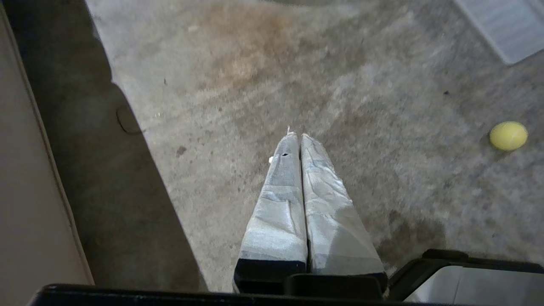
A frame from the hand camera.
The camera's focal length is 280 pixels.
1. Which has more distance from the camera: pixel x=49, y=245 or pixel x=0, y=246?
pixel x=49, y=245
2. How far into the scene is pixel x=40, y=182, counting from the camera? Roughly is fine.
456 mm
3. What depth would a depth sensor at the camera report for pixel x=508, y=156? Roughly is fine.
655 mm
